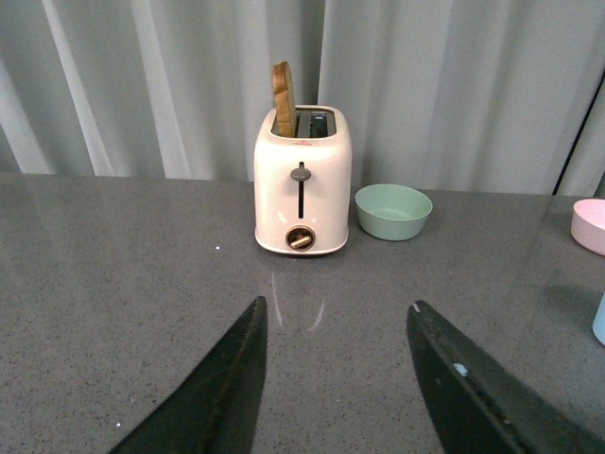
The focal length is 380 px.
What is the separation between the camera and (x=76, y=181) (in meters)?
0.765

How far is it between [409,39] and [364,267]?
0.374m

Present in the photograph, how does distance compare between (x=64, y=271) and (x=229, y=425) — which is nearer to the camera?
(x=229, y=425)

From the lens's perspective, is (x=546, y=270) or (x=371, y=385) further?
(x=546, y=270)

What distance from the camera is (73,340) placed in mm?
403

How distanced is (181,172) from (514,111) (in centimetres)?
63.0

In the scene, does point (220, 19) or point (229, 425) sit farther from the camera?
point (220, 19)

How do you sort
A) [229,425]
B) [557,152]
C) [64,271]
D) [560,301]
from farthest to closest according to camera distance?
[557,152] > [64,271] > [560,301] > [229,425]

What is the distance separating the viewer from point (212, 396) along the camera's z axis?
2.56 inches

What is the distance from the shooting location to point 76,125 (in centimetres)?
72.4

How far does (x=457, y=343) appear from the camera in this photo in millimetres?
78

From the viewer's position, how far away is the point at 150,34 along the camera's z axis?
597 mm

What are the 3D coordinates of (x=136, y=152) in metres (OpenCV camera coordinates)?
(-0.334, -0.160, 0.757)

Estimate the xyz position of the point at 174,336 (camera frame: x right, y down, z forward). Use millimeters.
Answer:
(-139, 113, 410)

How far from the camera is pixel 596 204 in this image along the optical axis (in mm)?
611

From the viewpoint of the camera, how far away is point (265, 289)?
0.479 metres

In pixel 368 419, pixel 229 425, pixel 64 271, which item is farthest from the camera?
pixel 64 271

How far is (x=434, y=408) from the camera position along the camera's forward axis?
0.274ft

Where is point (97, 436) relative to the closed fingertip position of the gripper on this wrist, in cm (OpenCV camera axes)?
(-18.0, 15.0, 21.2)

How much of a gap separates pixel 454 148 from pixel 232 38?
445 mm

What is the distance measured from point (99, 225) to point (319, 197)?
0.382 metres

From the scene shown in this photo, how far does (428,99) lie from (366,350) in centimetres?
45.2

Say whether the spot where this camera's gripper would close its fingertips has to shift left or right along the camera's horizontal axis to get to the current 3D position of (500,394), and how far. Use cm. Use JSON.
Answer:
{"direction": "right", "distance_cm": 2.6}

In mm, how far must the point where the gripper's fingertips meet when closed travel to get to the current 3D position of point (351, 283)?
397

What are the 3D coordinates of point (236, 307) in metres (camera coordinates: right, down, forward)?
(-0.078, 0.090, 0.449)

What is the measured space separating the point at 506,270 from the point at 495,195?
10.54 inches

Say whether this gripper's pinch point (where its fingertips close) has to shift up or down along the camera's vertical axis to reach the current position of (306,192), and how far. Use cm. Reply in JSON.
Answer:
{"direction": "up", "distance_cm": 7.0}
